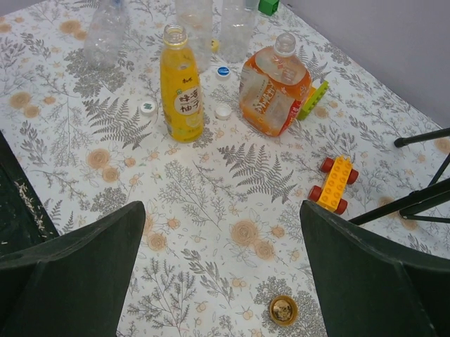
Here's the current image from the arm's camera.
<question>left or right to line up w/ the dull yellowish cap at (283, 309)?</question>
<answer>Right</answer>
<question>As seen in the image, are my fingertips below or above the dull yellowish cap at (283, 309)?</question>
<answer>Above</answer>
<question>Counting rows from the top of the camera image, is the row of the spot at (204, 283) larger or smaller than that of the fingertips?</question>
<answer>Larger</answer>
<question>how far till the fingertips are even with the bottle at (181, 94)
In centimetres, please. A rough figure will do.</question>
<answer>~26 centimetres</answer>
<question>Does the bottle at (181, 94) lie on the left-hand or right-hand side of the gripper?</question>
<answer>Left</answer>
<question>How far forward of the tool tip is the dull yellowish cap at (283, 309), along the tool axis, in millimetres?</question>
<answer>~24 millimetres</answer>
